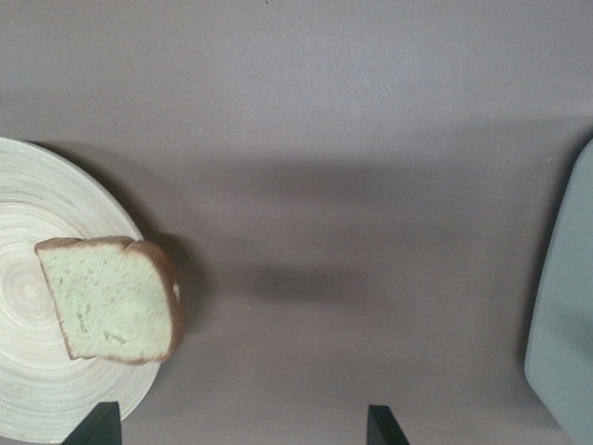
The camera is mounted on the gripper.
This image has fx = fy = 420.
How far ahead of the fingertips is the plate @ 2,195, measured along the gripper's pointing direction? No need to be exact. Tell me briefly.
9 inches from the fingertips.
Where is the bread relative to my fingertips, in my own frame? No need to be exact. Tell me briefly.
5 inches left, 1 inch up and 7 inches forward in the hand's frame.
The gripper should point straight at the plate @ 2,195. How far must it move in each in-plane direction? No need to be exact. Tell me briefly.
That's 10 inches left and 4 inches up.
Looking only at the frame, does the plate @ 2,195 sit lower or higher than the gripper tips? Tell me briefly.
In the frame, the plate @ 2,195 appears higher than the gripper tips.
